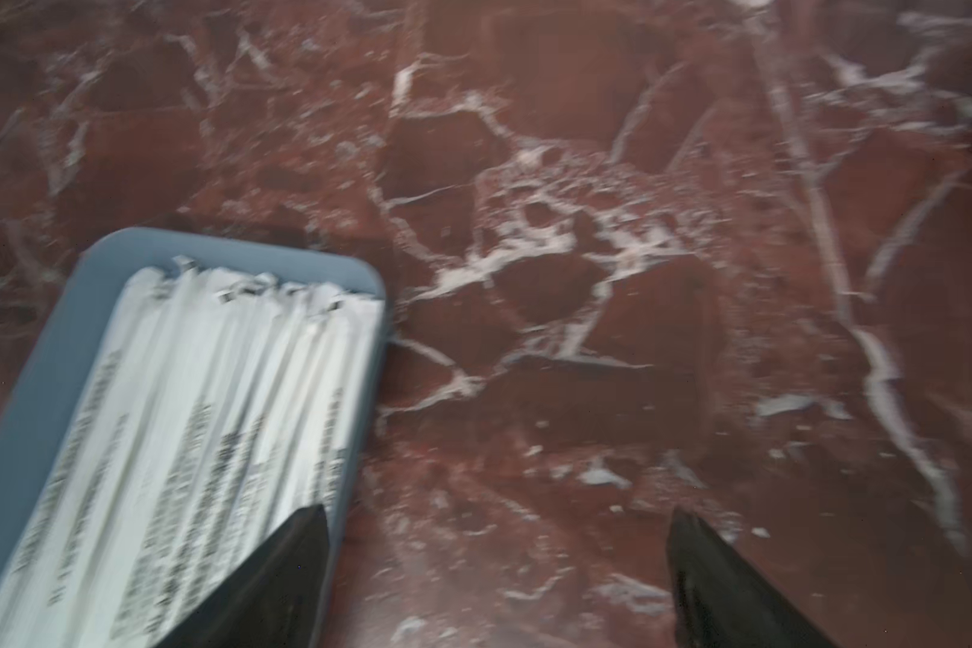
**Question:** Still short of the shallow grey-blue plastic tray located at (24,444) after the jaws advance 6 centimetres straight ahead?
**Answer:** Yes.

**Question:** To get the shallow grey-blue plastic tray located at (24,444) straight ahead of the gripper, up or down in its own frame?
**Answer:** Move down.

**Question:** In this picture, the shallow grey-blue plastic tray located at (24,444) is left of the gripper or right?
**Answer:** Easy: left.

